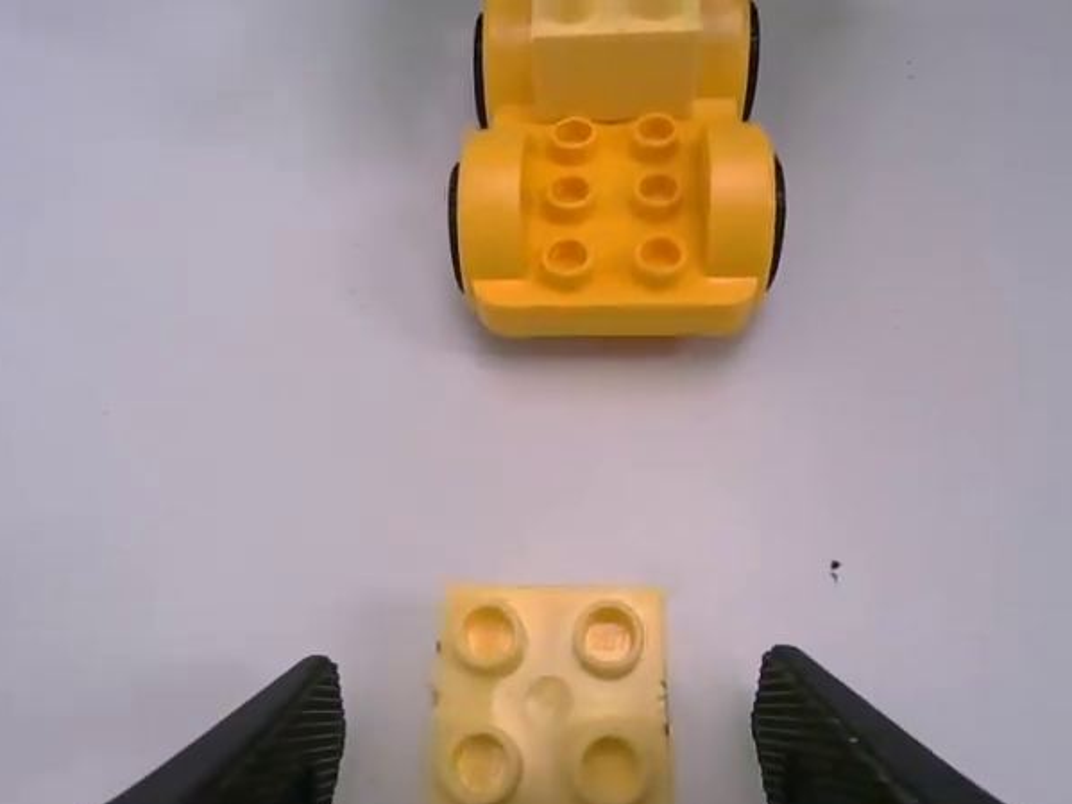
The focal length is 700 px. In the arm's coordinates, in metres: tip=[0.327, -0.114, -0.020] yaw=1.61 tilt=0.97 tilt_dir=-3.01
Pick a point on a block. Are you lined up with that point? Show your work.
Block: pixel (550, 715)
Spot straight below the gripper: (550, 690)
Offset right in the picture ≈ 0.000 m
Offset up in the picture ≈ -0.003 m
Picture right, in the arm's axes = (cos(yaw), sin(yaw)) = (cos(1.61), sin(1.61)) = (-0.039, 0.999)
Picture up, in the arm's axes = (-sin(yaw), cos(yaw)) = (-0.999, -0.039)
Move = offset right · picture right + offset up · picture up = 0.000 · (-0.039, 0.999) + (-0.003) · (-0.999, -0.039) = (0.003, 0.000) m
New position = tip + move = (0.327, -0.114) + (0.003, 0.000) = (0.330, -0.114) m
Length of the move = √(0.003² + 0.000²) = 0.003 m
Lined up (within 0.02 m)? 0.003 < 0.02, so yes
